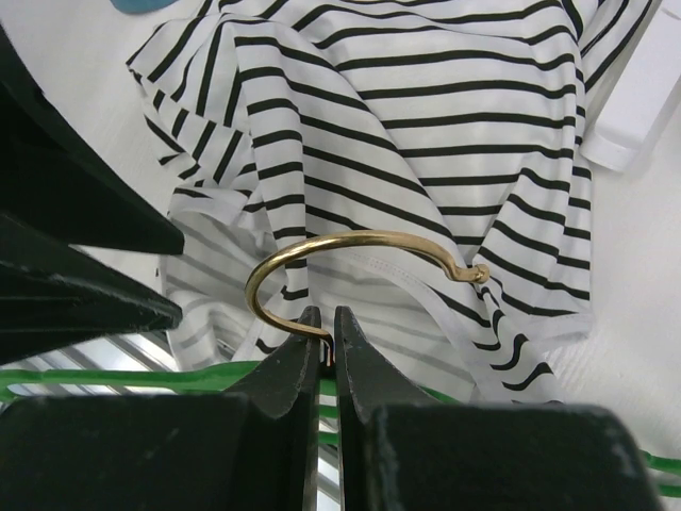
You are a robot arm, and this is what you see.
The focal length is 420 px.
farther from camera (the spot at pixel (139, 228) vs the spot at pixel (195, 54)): the spot at pixel (195, 54)
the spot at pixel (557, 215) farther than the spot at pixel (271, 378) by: 0.160m
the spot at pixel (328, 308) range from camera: 0.285m
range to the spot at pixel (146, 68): 0.270m
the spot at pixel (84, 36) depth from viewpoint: 0.354m
